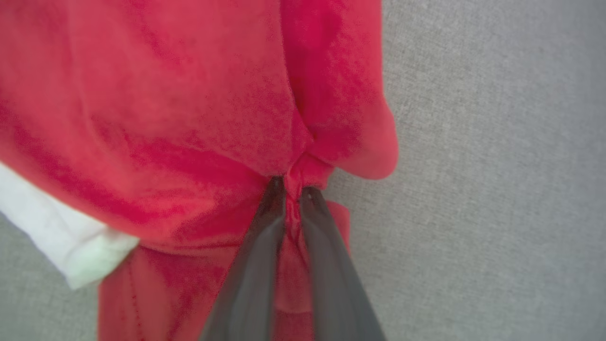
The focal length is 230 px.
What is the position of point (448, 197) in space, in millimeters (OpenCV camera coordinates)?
(75, 18, 116)

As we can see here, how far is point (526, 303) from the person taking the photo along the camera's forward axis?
0.122 meters

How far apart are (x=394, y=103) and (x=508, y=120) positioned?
0.068 meters

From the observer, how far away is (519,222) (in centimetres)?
12.1

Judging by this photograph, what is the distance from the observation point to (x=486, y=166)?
0.119 meters

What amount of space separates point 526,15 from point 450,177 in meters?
0.112

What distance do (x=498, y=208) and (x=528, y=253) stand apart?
0.110ft

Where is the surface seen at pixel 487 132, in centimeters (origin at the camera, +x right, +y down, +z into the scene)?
(9.9, -1.6, 12.0)

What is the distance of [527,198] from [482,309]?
6.6 cm

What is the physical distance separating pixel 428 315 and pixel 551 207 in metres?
0.094

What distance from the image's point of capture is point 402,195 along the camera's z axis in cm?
11.4

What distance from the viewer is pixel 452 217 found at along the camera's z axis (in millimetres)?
116

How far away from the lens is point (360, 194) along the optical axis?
0.366 feet

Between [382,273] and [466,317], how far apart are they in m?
0.056

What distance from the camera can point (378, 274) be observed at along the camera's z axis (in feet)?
0.370

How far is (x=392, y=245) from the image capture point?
11.3 cm

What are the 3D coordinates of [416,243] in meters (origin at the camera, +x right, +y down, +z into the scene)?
(0.057, 0.040, 0.114)

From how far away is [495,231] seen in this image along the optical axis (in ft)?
0.391
